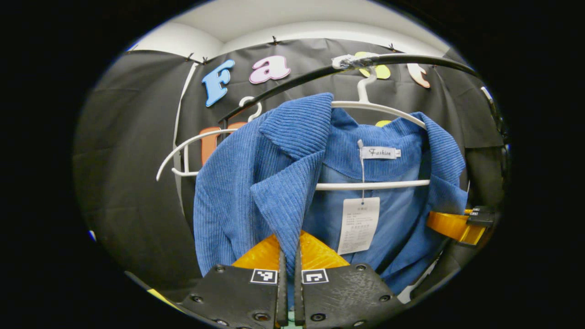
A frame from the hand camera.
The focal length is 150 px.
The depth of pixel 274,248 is 3.7 inches.
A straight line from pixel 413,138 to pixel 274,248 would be 7.6 inches long.
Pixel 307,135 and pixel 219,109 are 27.1 inches apart.
